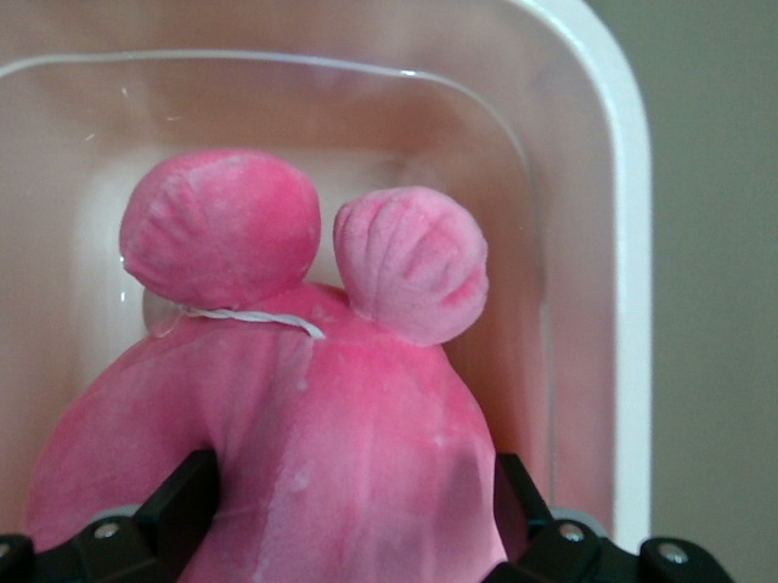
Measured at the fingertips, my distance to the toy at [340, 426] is 3.0 cm.
